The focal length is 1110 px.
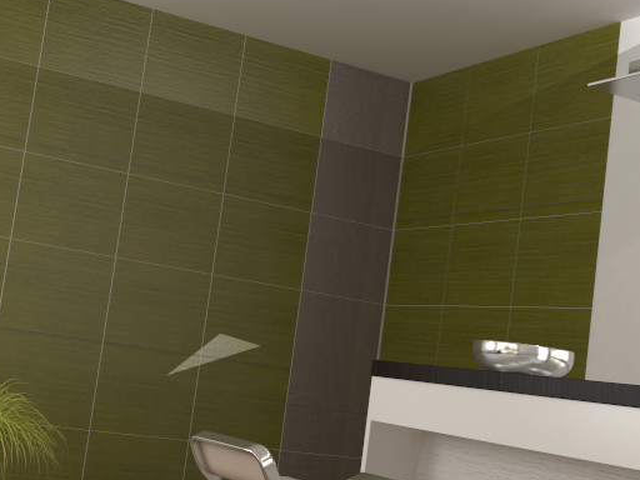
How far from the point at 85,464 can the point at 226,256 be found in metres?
1.24

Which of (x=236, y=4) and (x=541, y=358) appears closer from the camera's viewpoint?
(x=541, y=358)

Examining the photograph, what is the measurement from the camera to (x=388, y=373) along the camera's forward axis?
356 centimetres

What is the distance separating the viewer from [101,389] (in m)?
5.27

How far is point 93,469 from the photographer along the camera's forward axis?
5227 millimetres

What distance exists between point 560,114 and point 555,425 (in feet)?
8.33

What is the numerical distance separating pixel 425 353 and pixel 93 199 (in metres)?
1.85

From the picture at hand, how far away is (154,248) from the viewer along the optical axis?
5435 mm

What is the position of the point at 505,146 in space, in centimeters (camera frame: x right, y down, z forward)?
(90, -45, 544)

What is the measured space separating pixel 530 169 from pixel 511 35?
0.63 meters

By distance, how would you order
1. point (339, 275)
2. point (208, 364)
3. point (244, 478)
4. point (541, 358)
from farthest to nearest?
point (339, 275) > point (208, 364) > point (541, 358) > point (244, 478)

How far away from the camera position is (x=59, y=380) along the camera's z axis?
5162mm

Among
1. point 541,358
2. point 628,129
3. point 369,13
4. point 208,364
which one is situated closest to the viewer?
point 541,358

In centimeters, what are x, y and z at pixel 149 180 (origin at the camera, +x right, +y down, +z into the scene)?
(-84, -29, 544)

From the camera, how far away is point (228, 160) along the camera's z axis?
566 centimetres

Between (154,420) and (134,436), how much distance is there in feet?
0.42

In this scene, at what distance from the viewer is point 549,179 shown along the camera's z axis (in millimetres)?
5126

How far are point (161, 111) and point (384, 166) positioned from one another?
1334mm

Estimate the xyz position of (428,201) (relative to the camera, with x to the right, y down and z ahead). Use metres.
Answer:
(0.57, -0.20, 5.92)

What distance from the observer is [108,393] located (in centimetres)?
528

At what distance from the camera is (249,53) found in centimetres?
575

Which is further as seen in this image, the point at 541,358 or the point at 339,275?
the point at 339,275
